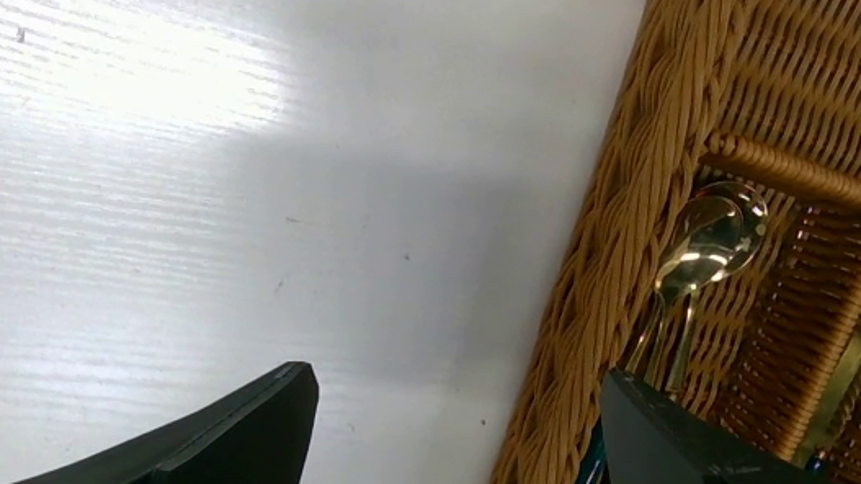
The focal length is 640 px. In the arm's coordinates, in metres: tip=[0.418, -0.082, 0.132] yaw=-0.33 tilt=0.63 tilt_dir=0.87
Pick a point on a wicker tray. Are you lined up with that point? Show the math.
Wicker tray: at (817, 53)
Where the gripper would land if lowered vertically: (391, 266)
Error right in the picture ≈ 0.177 m
Error up in the picture ≈ 0.084 m
Picture right, in the arm's axes = (cos(yaw), sin(yaw)) = (cos(-0.33), sin(-0.33)) = (0.946, -0.324)
Picture up, in the arm's axes = (-sin(yaw), cos(yaw)) = (0.324, 0.946)
Move = error right × picture right + error up × picture up = 0.177 × (0.946, -0.324) + 0.084 × (0.324, 0.946) = (0.195, 0.022) m
New position = tip + move = (0.418, -0.082) + (0.195, 0.022) = (0.613, -0.060) m
Length of the move = √(0.195² + 0.022²) = 0.196 m
Lined up (within 0.02 m)? 0.196 ≥ 0.02, so no
